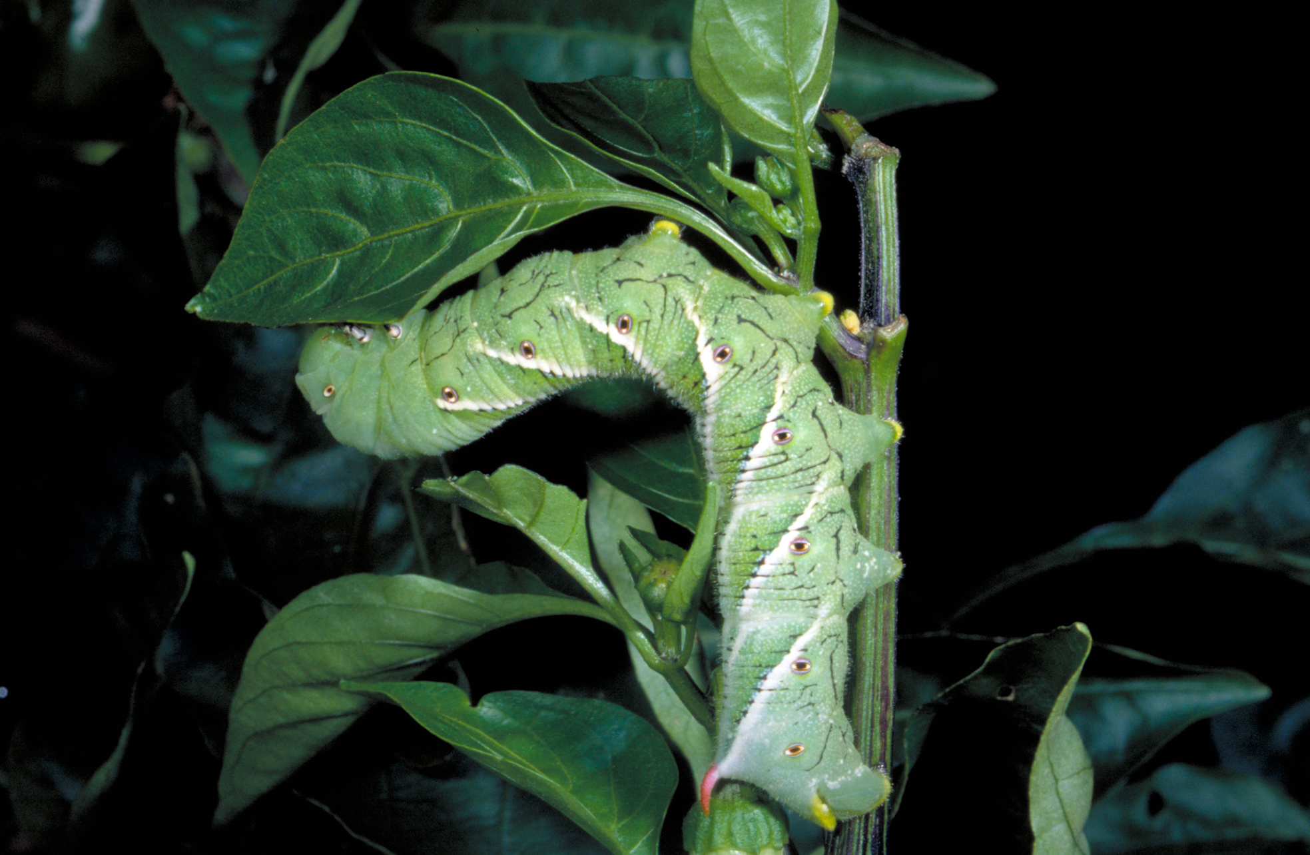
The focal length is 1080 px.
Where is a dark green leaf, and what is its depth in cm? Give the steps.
Position in the image: (402, 203)
Edge pixels: (193, 303), (701, 214)
Size in pixels = √((701 − 193)² + (303 − 214)²) = 516 px
True size ≈ 4.2 cm
Depth = focal length × true size / size in pixels = 1080 × 4.2 / 516 = 8.8 cm
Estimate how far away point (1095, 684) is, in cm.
12.0
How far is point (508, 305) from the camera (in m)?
0.107
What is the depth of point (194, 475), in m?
0.125
